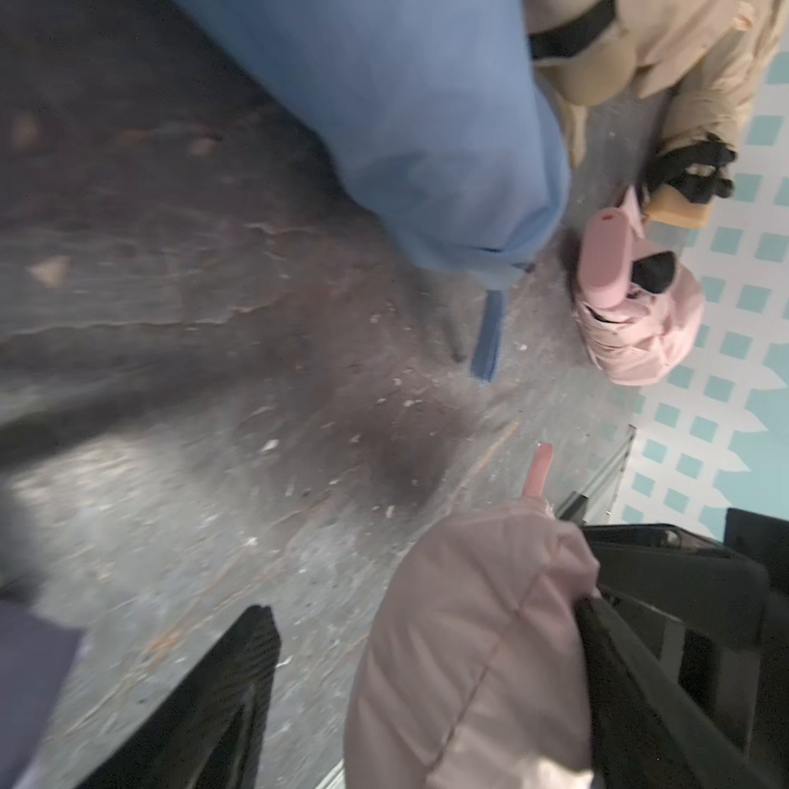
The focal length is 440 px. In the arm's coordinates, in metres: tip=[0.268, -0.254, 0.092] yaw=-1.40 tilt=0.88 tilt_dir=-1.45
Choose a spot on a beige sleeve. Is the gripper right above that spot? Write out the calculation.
Beige sleeve: at (711, 105)
Spot straight below the gripper: (417, 632)
Offset right in the picture ~ 0.387 m
Offset up in the picture ~ 0.101 m
Picture right, in the arm's axes = (cos(yaw), sin(yaw)) = (cos(-1.40), sin(-1.40)) = (0.170, -0.985)
Picture up, in the arm's axes = (-sin(yaw), cos(yaw)) = (0.985, 0.170)
Move = offset right * picture right + offset up * picture up = 0.387 * (0.170, -0.985) + 0.101 * (0.985, 0.170) = (0.165, -0.364) m
Target = tip + move = (0.268, -0.254) + (0.165, -0.364) = (0.433, -0.618) m
Distance to move = sqrt(0.165**2 + (-0.364)**2) = 0.400 m
Lined up (within 0.02 m)? 0.400 >= 0.02, so no
